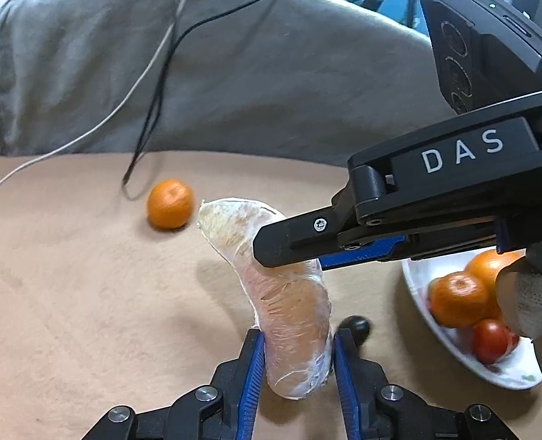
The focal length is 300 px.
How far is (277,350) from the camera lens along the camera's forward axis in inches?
4.60

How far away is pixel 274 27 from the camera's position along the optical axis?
234 millimetres

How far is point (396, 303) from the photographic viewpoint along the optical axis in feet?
0.656

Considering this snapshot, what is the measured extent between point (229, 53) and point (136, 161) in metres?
0.138

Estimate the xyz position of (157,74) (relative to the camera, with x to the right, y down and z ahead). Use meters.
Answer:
(-0.112, -0.144, 0.249)

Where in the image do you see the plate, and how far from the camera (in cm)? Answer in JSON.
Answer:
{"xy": [457, 351], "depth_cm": 14.4}

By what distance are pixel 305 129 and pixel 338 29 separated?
118 mm

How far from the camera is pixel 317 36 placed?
242 mm

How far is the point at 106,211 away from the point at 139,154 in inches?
3.77

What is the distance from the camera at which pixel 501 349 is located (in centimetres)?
13.9

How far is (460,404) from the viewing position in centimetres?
13.6

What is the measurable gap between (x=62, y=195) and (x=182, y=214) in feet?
0.420

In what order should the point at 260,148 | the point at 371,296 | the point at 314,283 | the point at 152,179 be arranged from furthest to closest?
the point at 260,148 → the point at 152,179 → the point at 371,296 → the point at 314,283

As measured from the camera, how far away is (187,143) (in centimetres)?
30.2

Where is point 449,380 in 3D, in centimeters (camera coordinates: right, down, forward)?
(12.1, 10.6, 15.1)

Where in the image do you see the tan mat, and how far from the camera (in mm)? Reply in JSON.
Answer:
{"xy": [65, 327], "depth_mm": 136}

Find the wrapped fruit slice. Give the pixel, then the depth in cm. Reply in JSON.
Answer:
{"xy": [290, 308], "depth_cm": 12.2}

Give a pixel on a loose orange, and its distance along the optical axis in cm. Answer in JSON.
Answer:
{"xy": [169, 203], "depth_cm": 20.2}

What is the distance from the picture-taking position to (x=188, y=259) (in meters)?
0.196

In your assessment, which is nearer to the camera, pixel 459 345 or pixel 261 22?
pixel 459 345

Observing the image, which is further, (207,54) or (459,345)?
(207,54)
